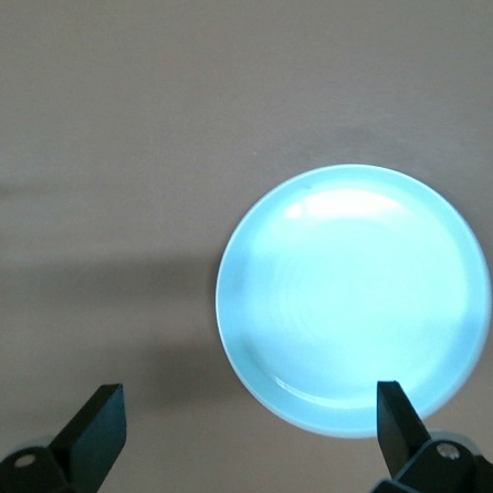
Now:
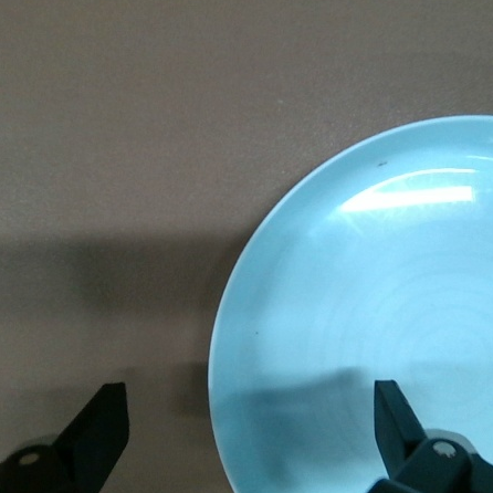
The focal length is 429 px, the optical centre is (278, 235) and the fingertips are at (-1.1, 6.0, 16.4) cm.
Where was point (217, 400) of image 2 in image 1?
[226, 340]
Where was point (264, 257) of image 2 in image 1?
[243, 243]
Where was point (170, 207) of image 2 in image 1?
[195, 211]
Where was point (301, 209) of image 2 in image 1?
[264, 212]
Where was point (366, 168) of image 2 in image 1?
[301, 190]
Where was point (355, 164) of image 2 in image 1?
[295, 188]
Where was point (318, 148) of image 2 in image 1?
[274, 179]
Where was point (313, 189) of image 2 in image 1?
[271, 202]
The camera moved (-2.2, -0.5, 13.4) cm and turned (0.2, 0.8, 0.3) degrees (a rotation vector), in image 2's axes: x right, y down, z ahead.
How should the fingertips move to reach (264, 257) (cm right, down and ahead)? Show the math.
Match in image 1: (243, 243)
Lens distortion: small, but the shift is too small to rely on once the turn is undone
Depth ≈ 15.1 cm
Right of the camera = (x − centre x) × depth / focal length = (264 − 278) × 15.1 / 429 = -0.5 cm
Down from the camera = (y − centre y) × depth / focal length = (257 − 235) × 15.1 / 429 = 0.8 cm
Offset = (right, down, depth) − fingertips = (-0.5, 0.8, 15.1) − (-1.1, 6.0, 16.4) = (0.6, -5.2, -1.3) cm
Between the fingers? no
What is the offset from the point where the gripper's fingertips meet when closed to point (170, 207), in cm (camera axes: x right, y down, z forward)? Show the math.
Match in image 1: (195, 211)
Lens distortion: small, but the shift is too small to rely on once the turn is undone
Depth ≈ 16.1 cm
Right of the camera = (x − centre x) × depth / focal length = (170 − 278) × 16.1 / 429 = -4.1 cm
Down from the camera = (y − centre y) × depth / focal length = (207 − 235) × 16.1 / 429 = -1.1 cm
Offset = (right, down, depth) − fingertips = (-4.1, -1.1, 16.1) − (-1.1, 6.0, 16.4) = (-3.0, -7.1, -0.3) cm
Between the fingers? no
